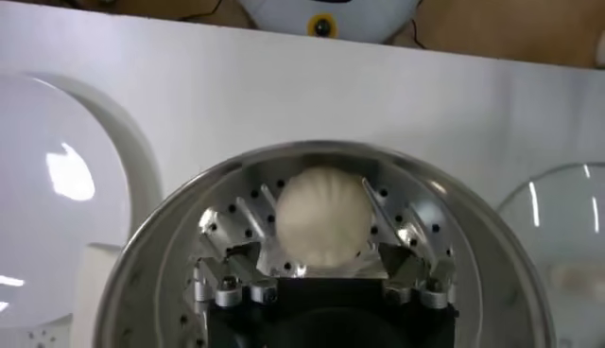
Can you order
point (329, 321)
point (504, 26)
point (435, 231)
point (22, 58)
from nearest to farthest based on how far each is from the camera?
point (329, 321) < point (435, 231) < point (22, 58) < point (504, 26)

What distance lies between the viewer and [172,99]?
39.3 cm

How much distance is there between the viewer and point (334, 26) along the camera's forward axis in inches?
33.10

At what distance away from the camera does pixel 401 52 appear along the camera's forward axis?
39.1 cm

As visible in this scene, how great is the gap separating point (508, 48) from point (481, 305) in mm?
1126

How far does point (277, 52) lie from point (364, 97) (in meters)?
0.124

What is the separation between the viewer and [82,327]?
0.216 m

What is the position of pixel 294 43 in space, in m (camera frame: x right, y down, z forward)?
(-0.015, -0.165, 0.388)

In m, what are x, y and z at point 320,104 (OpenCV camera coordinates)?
(0.019, -0.090, 0.394)

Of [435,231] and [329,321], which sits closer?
[329,321]

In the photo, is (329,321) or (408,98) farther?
(408,98)

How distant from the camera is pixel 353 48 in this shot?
39.0 centimetres

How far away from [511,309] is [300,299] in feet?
0.573

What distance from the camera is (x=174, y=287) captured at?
0.846ft

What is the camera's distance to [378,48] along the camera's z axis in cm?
39.0

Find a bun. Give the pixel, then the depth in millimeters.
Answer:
[324, 217], 214 millimeters

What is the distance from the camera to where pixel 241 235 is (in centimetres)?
26.4

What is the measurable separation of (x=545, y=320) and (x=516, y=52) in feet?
3.836
